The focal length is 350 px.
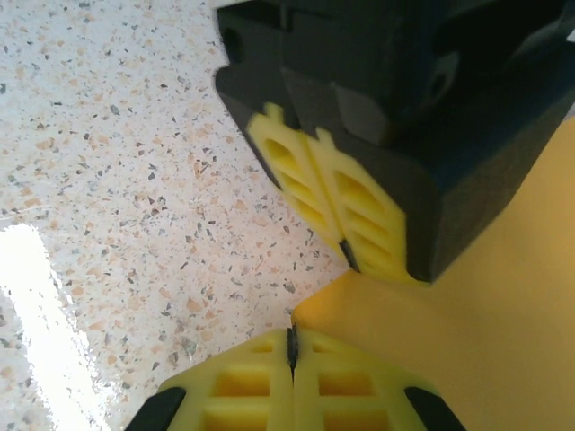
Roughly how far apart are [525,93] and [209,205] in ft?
0.322

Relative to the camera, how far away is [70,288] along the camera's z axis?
0.112m

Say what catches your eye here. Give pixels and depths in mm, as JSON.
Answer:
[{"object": "sheet", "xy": [485, 314], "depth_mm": 127}]

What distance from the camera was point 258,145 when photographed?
79mm

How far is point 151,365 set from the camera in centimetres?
11.1

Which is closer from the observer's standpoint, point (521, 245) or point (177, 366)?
point (177, 366)

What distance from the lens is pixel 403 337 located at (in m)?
0.120

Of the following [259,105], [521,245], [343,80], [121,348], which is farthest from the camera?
[521,245]

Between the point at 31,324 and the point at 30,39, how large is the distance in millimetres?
104

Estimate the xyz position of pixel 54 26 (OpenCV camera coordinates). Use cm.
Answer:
(-9.0, -7.4, 13.3)

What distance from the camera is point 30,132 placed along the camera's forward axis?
12.2 cm

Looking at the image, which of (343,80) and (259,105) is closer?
(343,80)

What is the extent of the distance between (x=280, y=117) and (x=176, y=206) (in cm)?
7.5

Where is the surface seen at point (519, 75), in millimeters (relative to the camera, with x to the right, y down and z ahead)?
(37, -23, 56)

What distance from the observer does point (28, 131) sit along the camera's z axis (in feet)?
0.401

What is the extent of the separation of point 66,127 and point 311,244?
97mm

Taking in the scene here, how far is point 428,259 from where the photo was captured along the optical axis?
64mm

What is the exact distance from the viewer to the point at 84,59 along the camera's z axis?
0.132 meters
